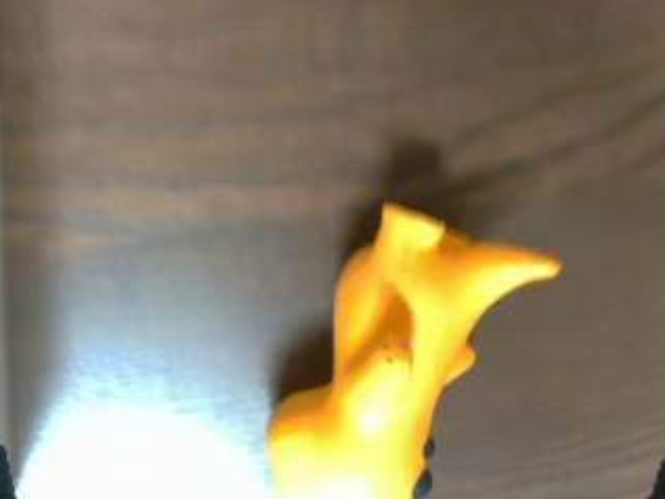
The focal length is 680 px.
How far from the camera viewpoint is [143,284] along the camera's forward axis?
30.8 centimetres

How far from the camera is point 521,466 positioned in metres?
0.35

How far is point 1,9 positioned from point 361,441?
0.23 m

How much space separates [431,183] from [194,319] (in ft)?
0.42

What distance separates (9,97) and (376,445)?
0.21 meters

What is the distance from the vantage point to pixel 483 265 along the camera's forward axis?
0.26 m

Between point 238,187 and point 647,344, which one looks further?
point 647,344

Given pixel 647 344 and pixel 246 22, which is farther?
pixel 647 344

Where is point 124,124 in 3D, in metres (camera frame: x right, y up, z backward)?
(-0.091, 0.055, -0.298)

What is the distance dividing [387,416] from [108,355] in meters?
0.13

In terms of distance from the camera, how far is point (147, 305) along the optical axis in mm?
309

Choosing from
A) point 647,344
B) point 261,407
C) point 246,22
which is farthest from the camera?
point 647,344

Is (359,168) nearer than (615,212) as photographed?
Yes

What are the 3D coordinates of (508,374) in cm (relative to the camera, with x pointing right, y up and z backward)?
(8.8, -6.2, -34.0)

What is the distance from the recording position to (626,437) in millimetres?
355

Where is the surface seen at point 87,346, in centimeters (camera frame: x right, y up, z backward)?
(-11.2, -4.4, -30.8)

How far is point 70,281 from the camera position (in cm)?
30.3

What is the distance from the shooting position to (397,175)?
12.55 inches

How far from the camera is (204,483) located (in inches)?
12.75

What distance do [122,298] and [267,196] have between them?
8.0 centimetres

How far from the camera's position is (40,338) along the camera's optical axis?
303 mm

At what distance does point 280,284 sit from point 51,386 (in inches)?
4.48

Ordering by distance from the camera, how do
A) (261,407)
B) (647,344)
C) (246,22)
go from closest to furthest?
(246,22)
(261,407)
(647,344)
